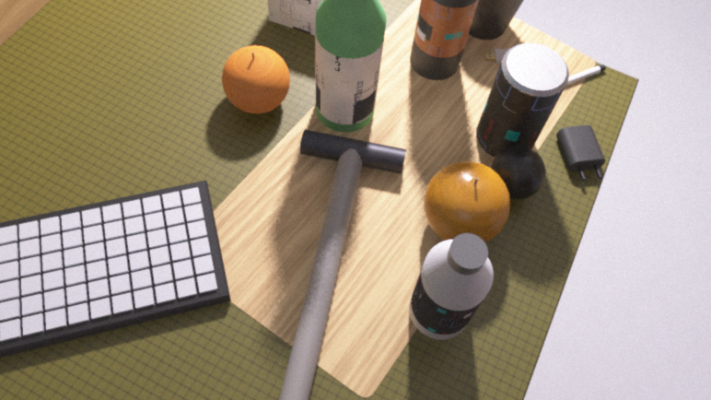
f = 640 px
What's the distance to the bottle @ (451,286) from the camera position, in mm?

510 mm

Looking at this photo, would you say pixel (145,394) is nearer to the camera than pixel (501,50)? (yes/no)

yes

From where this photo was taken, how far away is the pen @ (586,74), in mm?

759 mm

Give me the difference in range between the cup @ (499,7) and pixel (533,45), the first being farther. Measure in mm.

104 mm

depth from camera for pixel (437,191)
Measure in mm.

604 mm

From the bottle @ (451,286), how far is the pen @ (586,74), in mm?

388 mm

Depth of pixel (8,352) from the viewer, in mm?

563 mm

